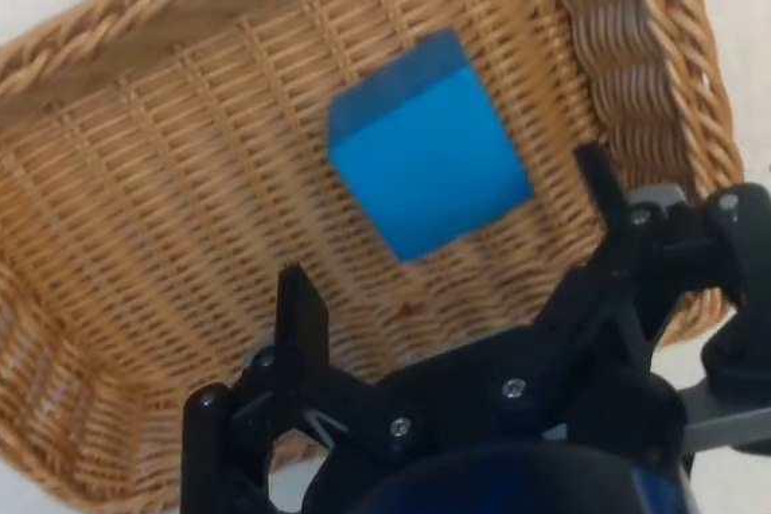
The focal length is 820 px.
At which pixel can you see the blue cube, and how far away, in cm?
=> (428, 147), 25.2 cm
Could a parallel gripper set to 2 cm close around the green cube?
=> Green cube not visible
